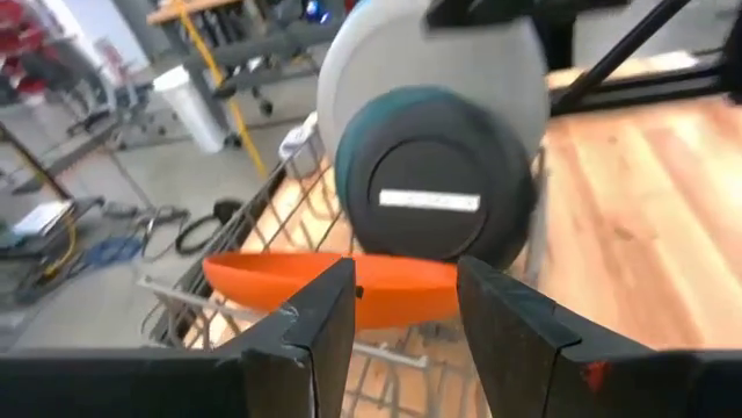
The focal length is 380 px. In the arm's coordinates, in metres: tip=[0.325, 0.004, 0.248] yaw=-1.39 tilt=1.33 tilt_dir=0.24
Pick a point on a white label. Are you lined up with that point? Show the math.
White label: pixel (457, 202)
Going straight down, the gripper lands: below the picture
Offset right in the picture ≈ 0.036 m
Offset up in the picture ≈ 0.208 m
Picture right, in the arm's axes = (cos(yaw), sin(yaw)) = (cos(-1.39), sin(-1.39)) = (0.180, -0.984)
Picture up, in the arm's axes = (-sin(yaw), cos(yaw)) = (0.984, 0.180)
Move = offset right · picture right + offset up · picture up = 0.036 · (0.180, -0.984) + 0.208 · (0.984, 0.180) = (0.211, 0.002) m
Goal = tip + move = (0.325, 0.004) + (0.211, 0.002) = (0.536, 0.006) m
Distance to move = √(0.211² + 0.002²) = 0.211 m
Lined up (within 0.02 m)? 0.211 ≥ 0.02, so no
